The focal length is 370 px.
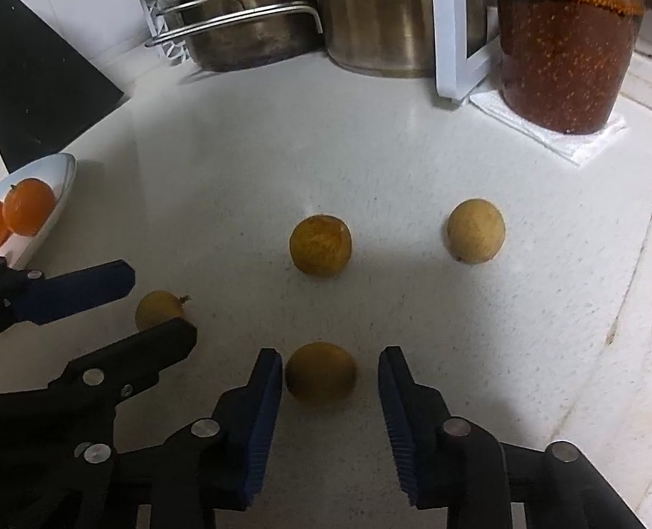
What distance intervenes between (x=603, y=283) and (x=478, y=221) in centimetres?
7.0

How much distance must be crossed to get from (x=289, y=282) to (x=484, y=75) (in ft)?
0.699

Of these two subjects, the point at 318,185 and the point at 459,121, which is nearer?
the point at 318,185

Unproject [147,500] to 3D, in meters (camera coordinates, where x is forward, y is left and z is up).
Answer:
(0.062, 0.039, -0.052)

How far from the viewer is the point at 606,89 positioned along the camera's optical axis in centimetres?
16.4

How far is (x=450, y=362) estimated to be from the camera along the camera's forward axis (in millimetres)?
128

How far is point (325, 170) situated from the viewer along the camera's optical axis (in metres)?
0.210

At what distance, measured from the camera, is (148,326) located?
0.142 m

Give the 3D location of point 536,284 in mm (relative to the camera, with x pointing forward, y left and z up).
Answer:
(141, -91, -9)

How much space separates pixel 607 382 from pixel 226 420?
0.136m

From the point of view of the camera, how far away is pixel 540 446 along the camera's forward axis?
101 mm

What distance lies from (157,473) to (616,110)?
0.362 meters

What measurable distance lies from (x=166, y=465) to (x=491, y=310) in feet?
0.415

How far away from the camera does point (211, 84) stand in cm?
34.0

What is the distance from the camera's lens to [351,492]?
0.345 feet

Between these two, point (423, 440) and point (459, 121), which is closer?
point (423, 440)

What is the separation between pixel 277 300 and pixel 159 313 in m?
0.052

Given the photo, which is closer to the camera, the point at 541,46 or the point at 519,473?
the point at 519,473

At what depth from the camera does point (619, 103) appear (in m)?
0.224

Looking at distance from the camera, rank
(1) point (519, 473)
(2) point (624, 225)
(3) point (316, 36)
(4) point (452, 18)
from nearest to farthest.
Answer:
(1) point (519, 473), (2) point (624, 225), (4) point (452, 18), (3) point (316, 36)

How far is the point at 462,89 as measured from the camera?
0.215 metres

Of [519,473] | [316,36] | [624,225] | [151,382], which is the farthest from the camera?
[316,36]

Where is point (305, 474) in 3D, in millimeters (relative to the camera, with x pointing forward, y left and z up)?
(111, 7, -72)
